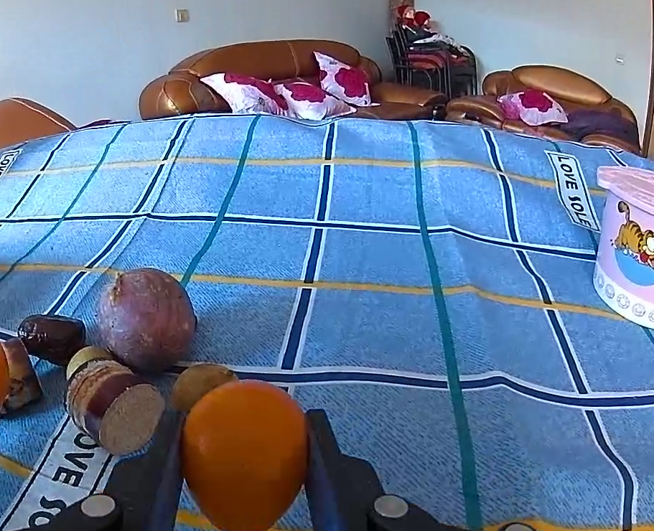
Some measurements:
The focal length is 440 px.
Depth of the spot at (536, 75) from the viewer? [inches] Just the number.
123.5
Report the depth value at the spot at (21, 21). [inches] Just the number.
65.6
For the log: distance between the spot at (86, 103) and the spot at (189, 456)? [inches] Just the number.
103.1
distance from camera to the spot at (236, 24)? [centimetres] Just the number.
272.9
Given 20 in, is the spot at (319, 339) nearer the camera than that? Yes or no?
yes
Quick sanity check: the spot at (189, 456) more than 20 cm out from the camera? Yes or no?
no
